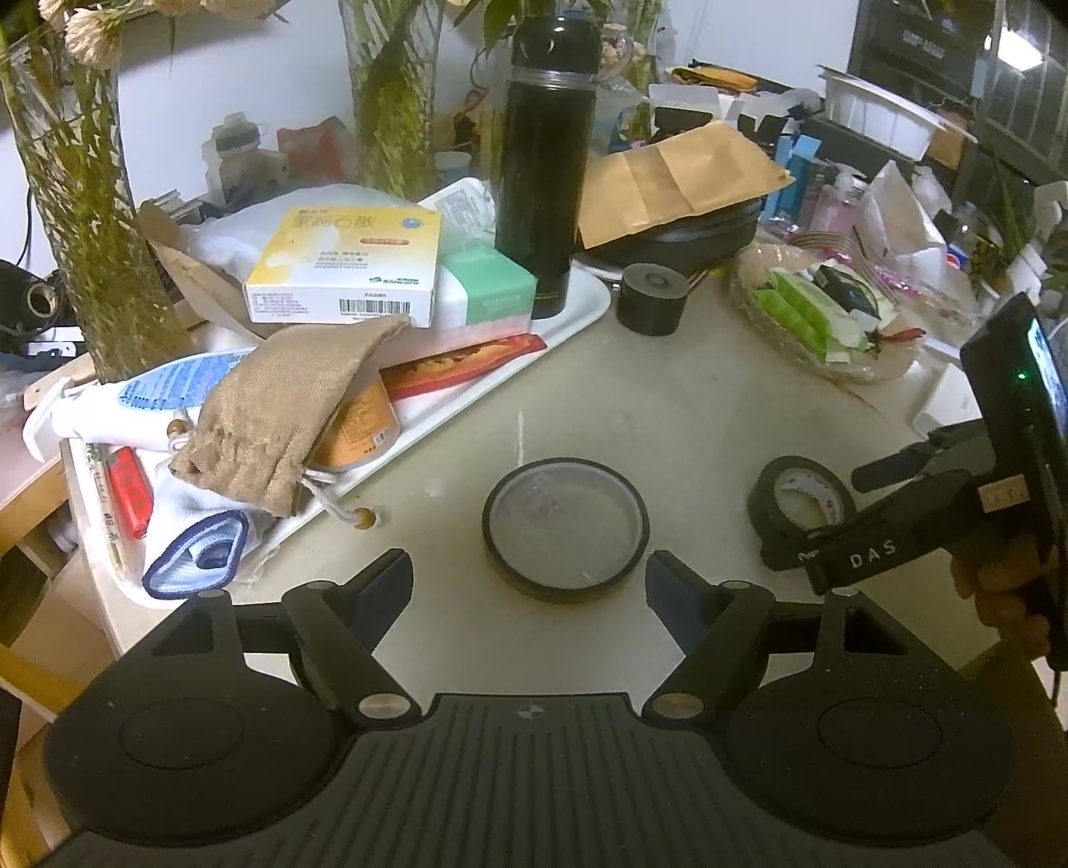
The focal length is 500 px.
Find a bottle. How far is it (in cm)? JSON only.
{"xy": [545, 154], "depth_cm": 30.2}
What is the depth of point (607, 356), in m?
0.38
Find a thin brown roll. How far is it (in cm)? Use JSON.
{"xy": [566, 531], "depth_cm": 26.3}
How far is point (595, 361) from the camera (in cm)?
36.9
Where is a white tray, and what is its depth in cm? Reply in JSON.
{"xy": [588, 301], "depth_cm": 40.6}
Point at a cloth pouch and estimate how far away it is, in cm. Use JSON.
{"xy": [281, 414], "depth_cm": 21.1}
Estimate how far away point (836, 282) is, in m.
0.42
